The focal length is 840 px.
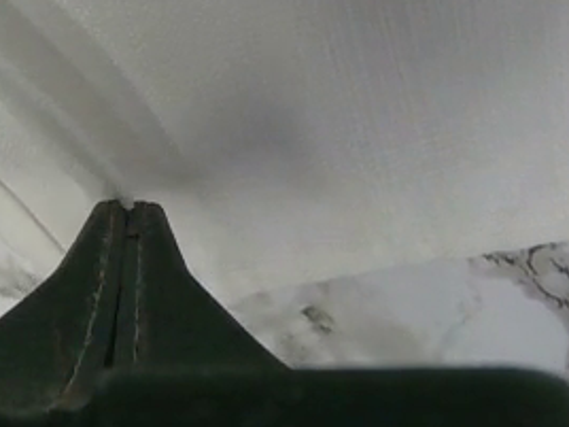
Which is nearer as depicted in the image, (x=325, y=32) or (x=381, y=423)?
(x=381, y=423)

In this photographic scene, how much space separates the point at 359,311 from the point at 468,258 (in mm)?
29

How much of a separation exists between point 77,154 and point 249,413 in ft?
0.407

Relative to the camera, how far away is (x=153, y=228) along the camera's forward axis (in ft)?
0.420

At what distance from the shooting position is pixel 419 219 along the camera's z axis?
164 millimetres

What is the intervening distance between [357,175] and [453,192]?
18 millimetres

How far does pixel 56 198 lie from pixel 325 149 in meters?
0.054

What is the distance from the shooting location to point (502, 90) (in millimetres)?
139

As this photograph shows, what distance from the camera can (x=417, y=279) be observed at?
18.0 centimetres

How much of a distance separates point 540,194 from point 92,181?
8.2 centimetres

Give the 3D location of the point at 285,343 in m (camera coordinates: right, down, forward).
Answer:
(0.000, 0.029, 0.200)

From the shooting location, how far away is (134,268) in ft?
0.360

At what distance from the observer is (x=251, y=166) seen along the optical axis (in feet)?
0.502

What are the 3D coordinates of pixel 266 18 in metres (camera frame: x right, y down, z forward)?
(-0.003, -0.030, 0.127)

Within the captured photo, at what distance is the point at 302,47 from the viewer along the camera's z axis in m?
0.131

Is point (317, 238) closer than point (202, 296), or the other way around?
point (202, 296)

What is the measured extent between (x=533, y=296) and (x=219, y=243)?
0.066m

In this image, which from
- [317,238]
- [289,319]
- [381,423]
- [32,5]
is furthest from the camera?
[289,319]

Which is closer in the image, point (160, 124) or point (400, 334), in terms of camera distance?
point (160, 124)

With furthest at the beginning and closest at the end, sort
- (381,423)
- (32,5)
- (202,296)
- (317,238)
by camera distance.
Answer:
(317,238)
(32,5)
(202,296)
(381,423)

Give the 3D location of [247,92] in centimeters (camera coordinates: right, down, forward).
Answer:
(-0.6, -2.0, 13.9)

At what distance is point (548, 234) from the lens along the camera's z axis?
0.167 m

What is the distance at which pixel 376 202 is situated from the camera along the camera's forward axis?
6.32 inches
